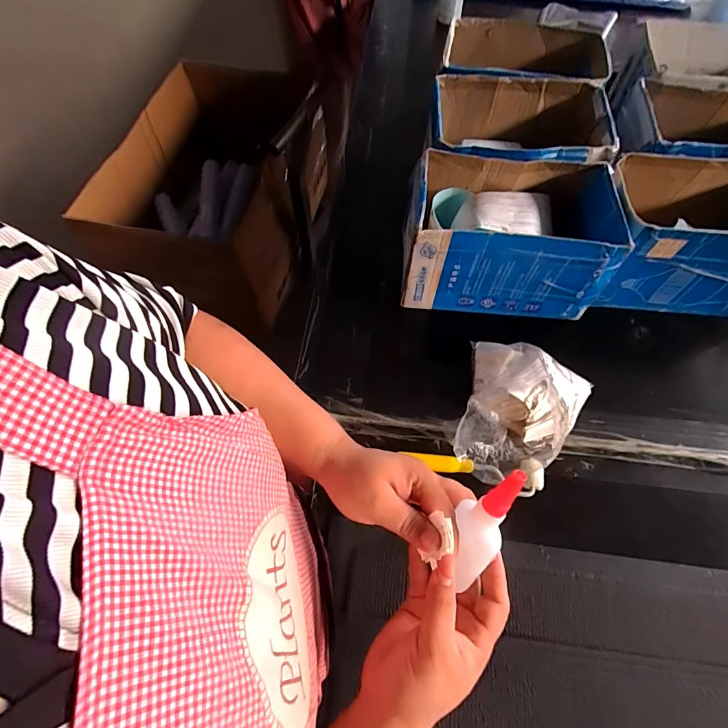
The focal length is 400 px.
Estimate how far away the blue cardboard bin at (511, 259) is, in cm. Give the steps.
Opposite edges: (404, 236), (631, 236)
Actual size ≈ 33.2 cm
Apparent size = 631 - 404 = 227 px
Depth = focal length * actual size / apparent size = 400 * 33.2 / 227 = 58.5 cm
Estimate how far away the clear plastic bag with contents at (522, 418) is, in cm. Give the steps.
Opposite edges: (543, 350), (476, 478)
Actual size ≈ 18.0 cm
Apparent size = sqrt((543 - 476)^2 + (478 - 350)^2) = 144 px
Depth = focal length * actual size / apparent size = 400 * 18.0 / 144 = 50.0 cm
